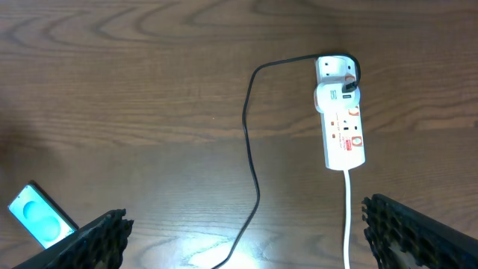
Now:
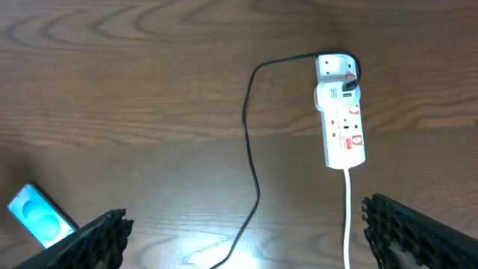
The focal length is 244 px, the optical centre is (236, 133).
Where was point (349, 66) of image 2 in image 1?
[349, 67]
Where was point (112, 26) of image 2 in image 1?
[113, 28]
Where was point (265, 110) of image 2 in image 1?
[265, 112]
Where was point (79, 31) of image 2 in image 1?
[80, 32]
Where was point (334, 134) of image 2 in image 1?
[334, 136]
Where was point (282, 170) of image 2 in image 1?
[282, 171]
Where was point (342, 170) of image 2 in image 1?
[342, 172]
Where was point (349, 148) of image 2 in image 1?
[348, 149]
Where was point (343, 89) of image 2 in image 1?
[343, 90]
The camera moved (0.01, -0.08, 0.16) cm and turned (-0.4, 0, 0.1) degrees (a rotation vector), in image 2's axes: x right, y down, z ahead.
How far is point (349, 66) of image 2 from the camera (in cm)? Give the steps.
Same point in image 1: (349, 67)
Lens distortion: small
With the camera's turn undone = (349, 67) rotated by (0.4, 0, -0.1) degrees = (349, 65)
Disparity in y = 65 - 66 = -1 px, too small to triangulate
Depth by eye ≈ 42.8 cm
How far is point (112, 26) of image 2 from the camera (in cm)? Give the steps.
Same point in image 1: (113, 28)
Lens distortion: small
With the camera's turn undone = (113, 28) rotated by (0.4, 0, -0.1) degrees = (112, 26)
Disparity in x = 112 - 112 = 0 px, too small to triangulate
Depth by eye ≈ 49.5 cm
